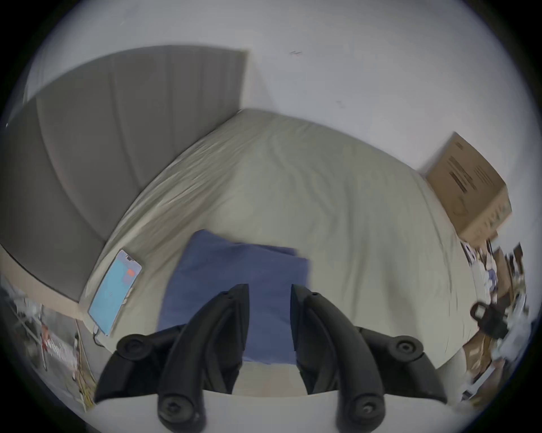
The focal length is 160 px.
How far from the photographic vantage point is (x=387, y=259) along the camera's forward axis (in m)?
0.335

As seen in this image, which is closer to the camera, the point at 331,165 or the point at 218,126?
the point at 331,165

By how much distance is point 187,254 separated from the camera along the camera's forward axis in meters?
0.257

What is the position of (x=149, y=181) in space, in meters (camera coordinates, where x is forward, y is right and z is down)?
(0.349, -0.333, -0.098)

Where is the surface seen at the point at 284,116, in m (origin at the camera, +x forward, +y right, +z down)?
(0.815, 0.078, -0.587)

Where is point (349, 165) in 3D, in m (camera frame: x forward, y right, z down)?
(0.580, 0.318, -0.211)

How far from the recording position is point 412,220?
1.511ft

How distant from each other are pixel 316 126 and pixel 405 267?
32.07 inches

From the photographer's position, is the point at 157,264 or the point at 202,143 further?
the point at 202,143

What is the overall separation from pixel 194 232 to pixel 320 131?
0.800 m

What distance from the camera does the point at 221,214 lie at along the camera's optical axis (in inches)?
12.96

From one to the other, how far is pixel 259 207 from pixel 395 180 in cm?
70.8

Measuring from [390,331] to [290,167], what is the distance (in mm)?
513

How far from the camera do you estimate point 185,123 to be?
0.414 meters

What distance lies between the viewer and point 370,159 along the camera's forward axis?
2.247 ft

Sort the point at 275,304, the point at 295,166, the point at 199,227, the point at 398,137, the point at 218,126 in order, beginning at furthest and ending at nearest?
the point at 398,137 → the point at 218,126 → the point at 295,166 → the point at 199,227 → the point at 275,304

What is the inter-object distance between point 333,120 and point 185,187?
91.8 centimetres

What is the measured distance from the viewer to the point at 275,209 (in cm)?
36.6

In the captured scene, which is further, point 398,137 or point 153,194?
point 398,137

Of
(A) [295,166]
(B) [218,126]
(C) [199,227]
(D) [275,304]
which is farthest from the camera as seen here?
(B) [218,126]

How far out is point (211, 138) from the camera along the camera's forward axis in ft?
1.722

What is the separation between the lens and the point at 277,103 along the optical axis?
0.810 m

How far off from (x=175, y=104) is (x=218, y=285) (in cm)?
47.8
